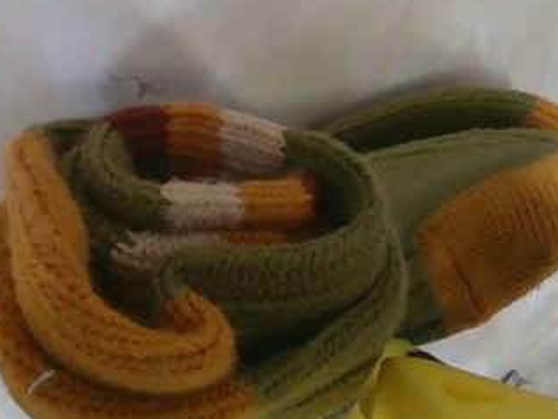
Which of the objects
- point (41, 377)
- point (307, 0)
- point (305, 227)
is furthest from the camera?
point (307, 0)

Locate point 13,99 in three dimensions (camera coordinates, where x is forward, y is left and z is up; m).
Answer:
(0.094, 0.038, 0.015)

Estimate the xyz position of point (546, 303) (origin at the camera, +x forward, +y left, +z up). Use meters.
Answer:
(0.310, -0.108, -0.037)

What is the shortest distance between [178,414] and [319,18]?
3.05 inches

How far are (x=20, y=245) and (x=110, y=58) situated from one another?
3.7cm

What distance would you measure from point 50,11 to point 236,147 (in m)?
0.033

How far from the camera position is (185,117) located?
0.324 ft

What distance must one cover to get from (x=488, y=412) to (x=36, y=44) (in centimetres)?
7.2

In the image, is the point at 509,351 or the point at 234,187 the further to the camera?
the point at 509,351

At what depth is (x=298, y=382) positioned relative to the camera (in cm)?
8.7

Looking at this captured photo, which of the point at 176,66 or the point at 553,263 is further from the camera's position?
the point at 553,263

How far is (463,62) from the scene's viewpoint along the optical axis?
16.6cm

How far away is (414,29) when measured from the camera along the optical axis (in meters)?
0.147

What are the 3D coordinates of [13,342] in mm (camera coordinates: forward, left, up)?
(76, 30, -15)

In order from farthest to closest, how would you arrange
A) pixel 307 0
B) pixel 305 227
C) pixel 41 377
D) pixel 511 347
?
pixel 511 347, pixel 307 0, pixel 305 227, pixel 41 377

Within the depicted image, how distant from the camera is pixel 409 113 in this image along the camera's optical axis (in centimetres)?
14.9

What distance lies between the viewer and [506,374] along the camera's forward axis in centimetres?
32.9

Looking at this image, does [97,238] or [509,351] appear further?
[509,351]

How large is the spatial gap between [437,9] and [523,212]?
4.5 cm

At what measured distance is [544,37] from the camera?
0.185 m

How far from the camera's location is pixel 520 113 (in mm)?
152

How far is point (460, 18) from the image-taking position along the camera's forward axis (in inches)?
6.11

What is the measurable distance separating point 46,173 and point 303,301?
3.5 centimetres
